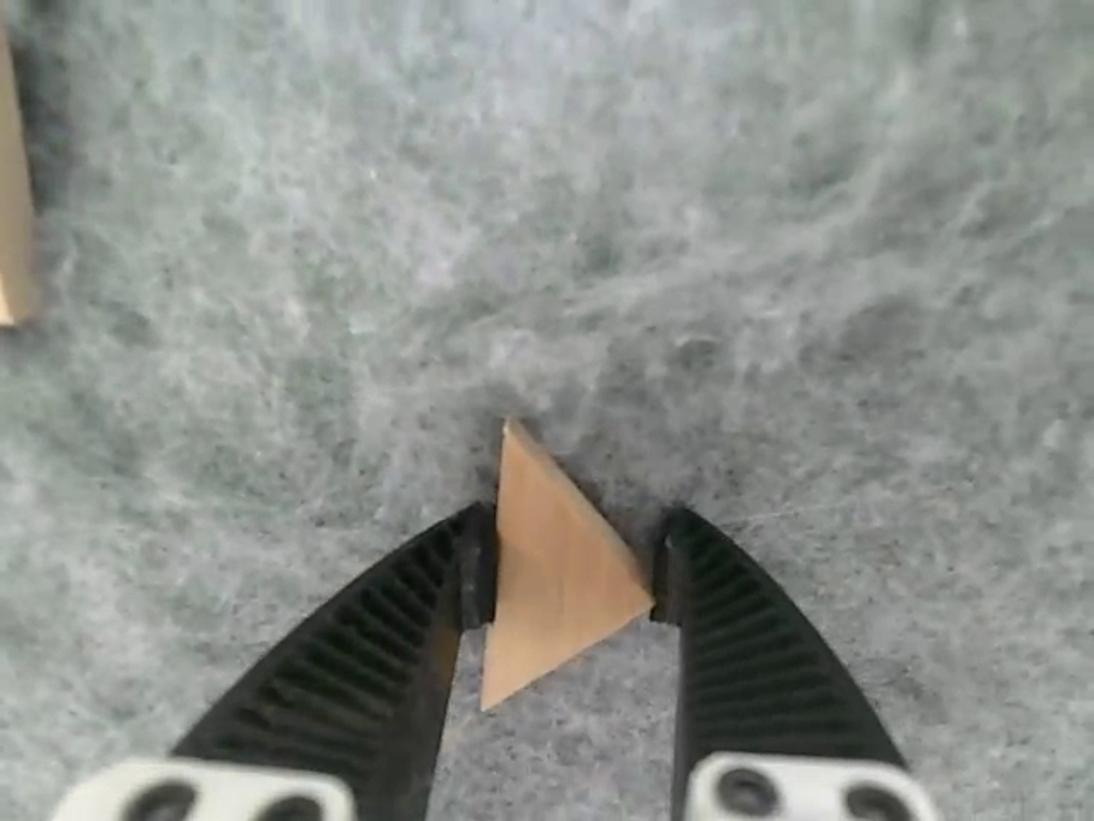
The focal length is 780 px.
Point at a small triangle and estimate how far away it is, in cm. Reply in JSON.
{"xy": [547, 584], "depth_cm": 11.4}
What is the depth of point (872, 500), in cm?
11.7
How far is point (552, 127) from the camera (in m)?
0.098
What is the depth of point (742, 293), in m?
0.105
